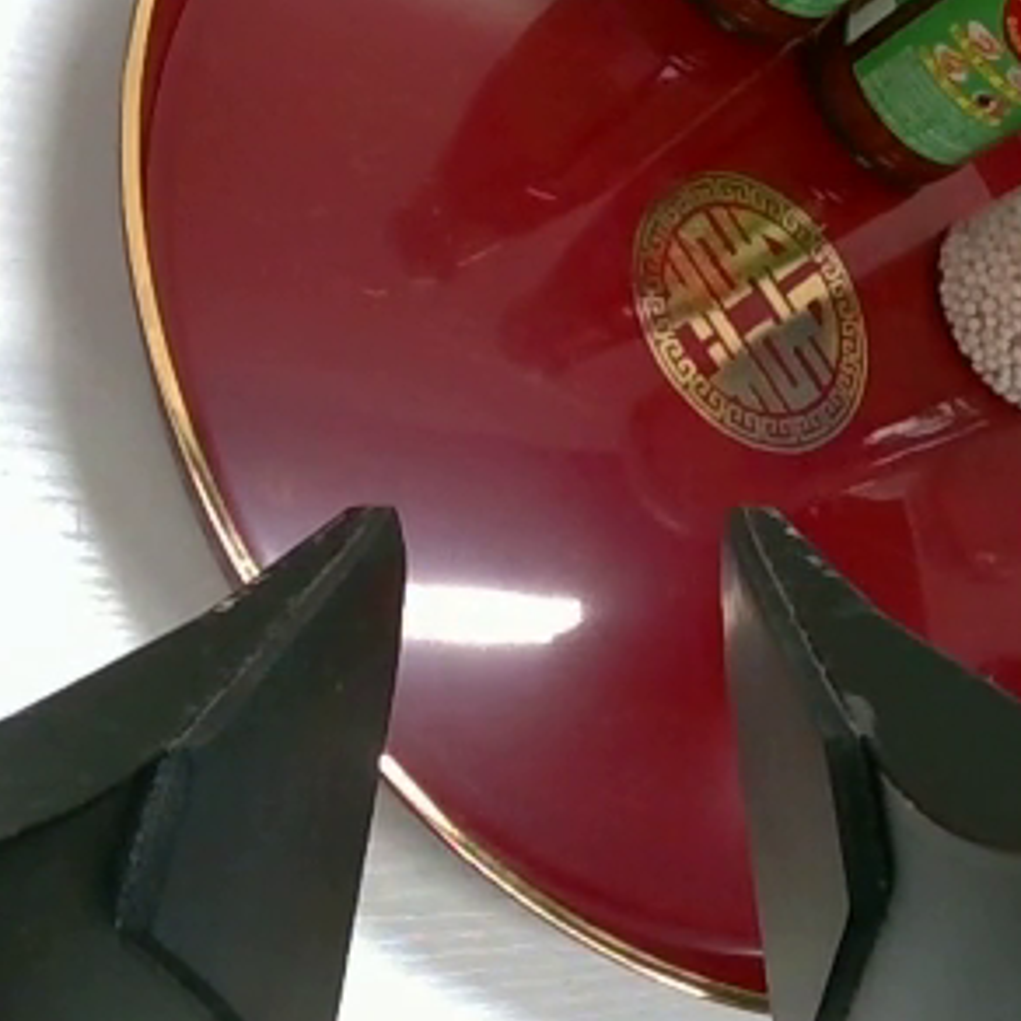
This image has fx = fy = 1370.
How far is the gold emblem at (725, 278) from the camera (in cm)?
32.0
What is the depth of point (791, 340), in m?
0.323
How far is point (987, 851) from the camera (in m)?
0.052
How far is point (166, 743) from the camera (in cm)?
8.3
